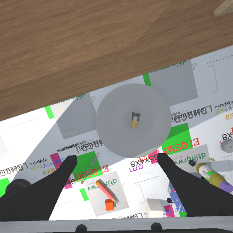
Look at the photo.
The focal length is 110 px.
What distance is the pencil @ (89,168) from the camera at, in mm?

about 405 millimeters

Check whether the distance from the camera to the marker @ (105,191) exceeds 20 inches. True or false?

false

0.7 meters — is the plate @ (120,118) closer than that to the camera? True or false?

true

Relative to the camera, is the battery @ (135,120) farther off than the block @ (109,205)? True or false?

false

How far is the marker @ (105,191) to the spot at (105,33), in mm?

about 1414 millimeters

